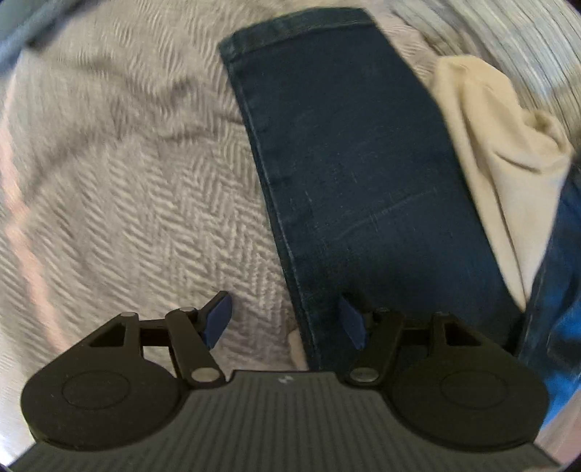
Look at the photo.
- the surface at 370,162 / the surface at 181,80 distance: 14 centimetres
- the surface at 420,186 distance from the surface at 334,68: 9 centimetres
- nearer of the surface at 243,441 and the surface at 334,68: the surface at 243,441
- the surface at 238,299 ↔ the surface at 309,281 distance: 4 centimetres
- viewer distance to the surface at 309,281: 15 centimetres
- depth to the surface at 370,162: 15 centimetres
